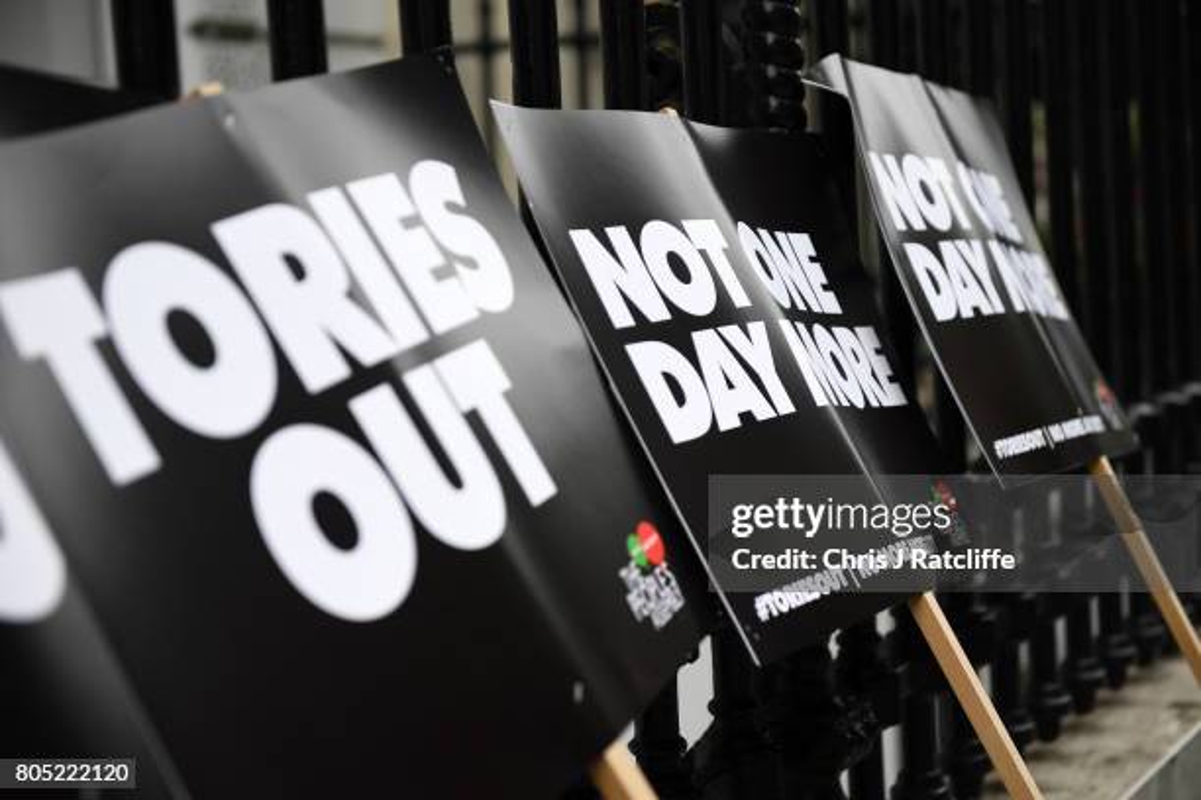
Give the true size of the black placard seen at (725,316) along its longest axis. A rough figure will do. Tell me briefly. -> It measures roughly 0.6 meters.
